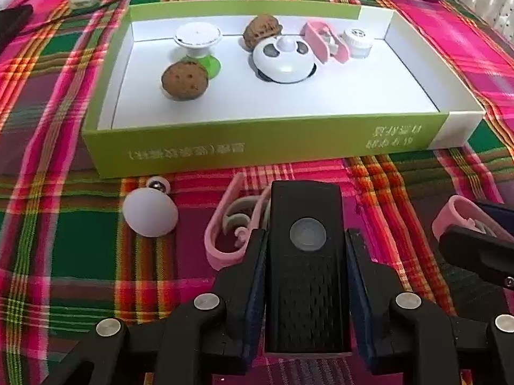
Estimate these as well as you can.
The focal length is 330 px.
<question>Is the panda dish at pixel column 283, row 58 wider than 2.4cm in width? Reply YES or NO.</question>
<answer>YES</answer>
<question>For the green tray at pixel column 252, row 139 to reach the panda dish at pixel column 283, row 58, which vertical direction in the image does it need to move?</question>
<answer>up</answer>
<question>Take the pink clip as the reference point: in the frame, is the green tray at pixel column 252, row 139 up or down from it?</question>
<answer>up</answer>
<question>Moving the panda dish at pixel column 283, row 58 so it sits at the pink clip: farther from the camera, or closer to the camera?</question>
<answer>closer</answer>
